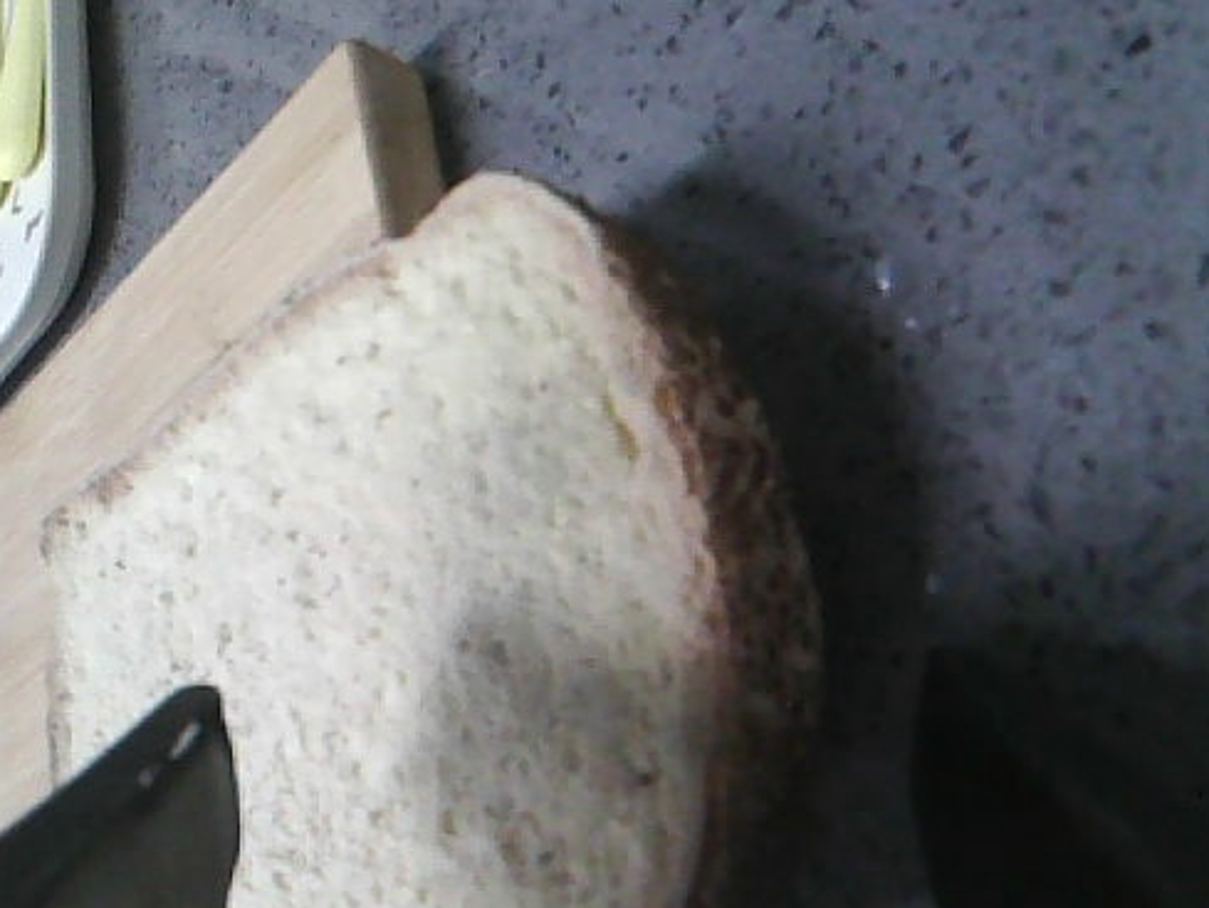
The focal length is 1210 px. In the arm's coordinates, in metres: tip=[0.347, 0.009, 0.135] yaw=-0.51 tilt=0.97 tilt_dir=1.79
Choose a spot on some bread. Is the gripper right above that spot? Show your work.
Bread: at (461, 528)
Spot straight below the gripper: (617, 761)
Gap right in the picture ~ -0.022 m
Gap up in the picture ~ 0.027 m
Picture right, in the arm's axes = (cos(yaw), sin(yaw)) = (cos(-0.51), sin(-0.51)) = (0.873, -0.488)
Picture up, in the arm's axes = (-sin(yaw), cos(yaw)) = (0.488, 0.873)
Move = gap right * picture right + gap up * picture up = -0.022 * (0.873, -0.488) + 0.027 * (0.488, 0.873) = (-0.006, 0.034) m
New position = tip + move = (0.347, 0.009) + (-0.006, 0.034) = (0.341, 0.043) m
Length of the move = sqrt((-0.006)**2 + 0.034**2) = 0.035 m
Lined up (within 0.02 m)? 0.035 >= 0.02, so no
